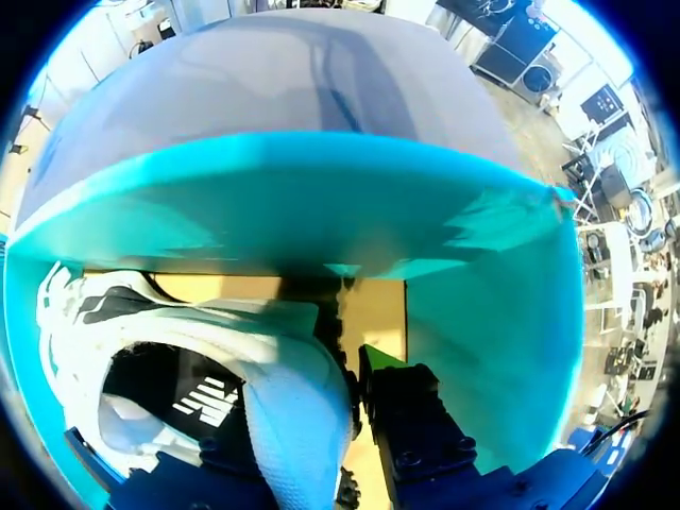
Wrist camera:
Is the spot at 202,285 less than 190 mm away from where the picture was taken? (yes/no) yes
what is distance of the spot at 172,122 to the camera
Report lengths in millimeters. 181 mm
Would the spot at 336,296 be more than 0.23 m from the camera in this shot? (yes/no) no
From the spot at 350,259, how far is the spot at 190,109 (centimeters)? 27.8 cm
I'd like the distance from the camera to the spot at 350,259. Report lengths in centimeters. 10.5 cm
